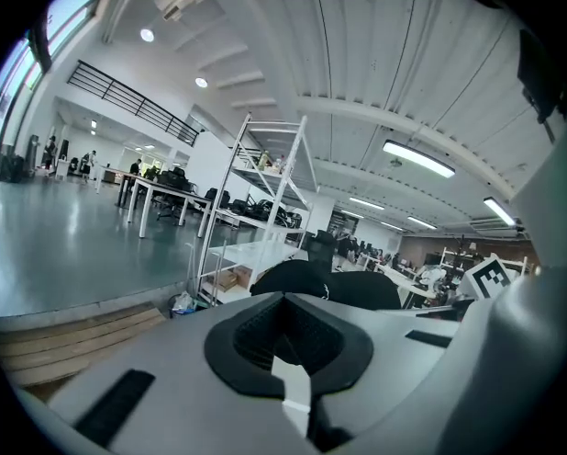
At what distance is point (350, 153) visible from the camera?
8.670 feet

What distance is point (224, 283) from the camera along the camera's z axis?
1349 millimetres

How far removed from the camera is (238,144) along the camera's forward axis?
117.2 cm

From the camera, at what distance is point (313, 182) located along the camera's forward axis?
87.88 inches

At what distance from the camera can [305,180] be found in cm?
226.5

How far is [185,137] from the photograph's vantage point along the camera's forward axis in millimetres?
5130

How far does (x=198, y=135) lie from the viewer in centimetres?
550.1

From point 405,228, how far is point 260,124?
19.670ft

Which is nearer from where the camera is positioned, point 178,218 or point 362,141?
point 362,141

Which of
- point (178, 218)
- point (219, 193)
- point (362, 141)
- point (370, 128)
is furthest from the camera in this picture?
point (178, 218)

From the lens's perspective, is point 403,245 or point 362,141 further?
point 403,245

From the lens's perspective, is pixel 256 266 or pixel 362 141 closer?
pixel 256 266

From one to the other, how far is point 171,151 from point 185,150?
2.372 ft

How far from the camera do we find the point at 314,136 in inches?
98.99

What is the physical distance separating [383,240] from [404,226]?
1.01 m

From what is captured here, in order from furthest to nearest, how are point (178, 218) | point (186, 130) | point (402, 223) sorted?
point (186, 130), point (402, 223), point (178, 218)

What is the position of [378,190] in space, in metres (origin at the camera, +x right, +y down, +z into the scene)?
(2.871, -1.107, 3.669)

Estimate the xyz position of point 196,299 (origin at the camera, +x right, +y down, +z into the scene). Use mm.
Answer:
(-902, 751, 1220)

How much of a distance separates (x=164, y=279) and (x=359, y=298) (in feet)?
4.95

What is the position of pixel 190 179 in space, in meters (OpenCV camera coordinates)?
(-4.242, -2.179, 5.456)

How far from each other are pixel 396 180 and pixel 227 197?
519.6 centimetres

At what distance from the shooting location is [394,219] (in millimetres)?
4531

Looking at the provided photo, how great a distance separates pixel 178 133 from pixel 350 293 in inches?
313.22
